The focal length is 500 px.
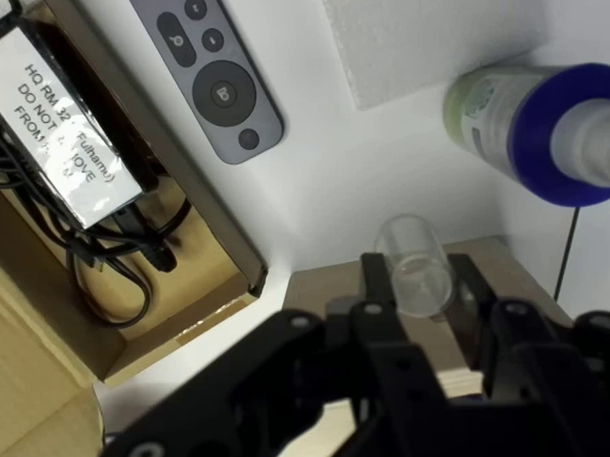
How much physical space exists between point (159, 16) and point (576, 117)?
23.6 centimetres

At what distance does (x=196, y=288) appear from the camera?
353 mm

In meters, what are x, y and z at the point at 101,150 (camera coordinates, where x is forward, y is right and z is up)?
(0.279, -0.110, 0.042)

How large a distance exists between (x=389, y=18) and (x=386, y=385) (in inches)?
9.90

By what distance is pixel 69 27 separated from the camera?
277 mm

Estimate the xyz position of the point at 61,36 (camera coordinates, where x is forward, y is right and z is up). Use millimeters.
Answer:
(280, -132, 105)

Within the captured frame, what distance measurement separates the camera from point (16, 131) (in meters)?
0.28

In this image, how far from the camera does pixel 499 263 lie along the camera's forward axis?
291 mm

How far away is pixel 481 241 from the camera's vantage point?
0.33 m

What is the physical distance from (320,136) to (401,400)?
0.25m

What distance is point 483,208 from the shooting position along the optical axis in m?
0.33

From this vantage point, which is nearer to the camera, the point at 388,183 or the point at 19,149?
the point at 19,149

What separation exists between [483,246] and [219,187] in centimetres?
17.5

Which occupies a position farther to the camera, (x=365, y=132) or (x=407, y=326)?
(x=365, y=132)

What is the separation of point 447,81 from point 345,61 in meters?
0.06

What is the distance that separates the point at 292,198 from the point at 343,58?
9.2 centimetres

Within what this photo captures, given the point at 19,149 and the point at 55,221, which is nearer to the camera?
the point at 19,149

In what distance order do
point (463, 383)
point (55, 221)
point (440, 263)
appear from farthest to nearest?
point (55, 221) → point (463, 383) → point (440, 263)

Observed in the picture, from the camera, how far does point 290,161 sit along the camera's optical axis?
0.32m

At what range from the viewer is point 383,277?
0.15m

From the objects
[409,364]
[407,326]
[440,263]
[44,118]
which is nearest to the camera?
[409,364]

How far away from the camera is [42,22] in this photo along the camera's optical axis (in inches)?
10.82

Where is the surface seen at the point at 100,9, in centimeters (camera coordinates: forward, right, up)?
(30.2, -12.0, 12.9)
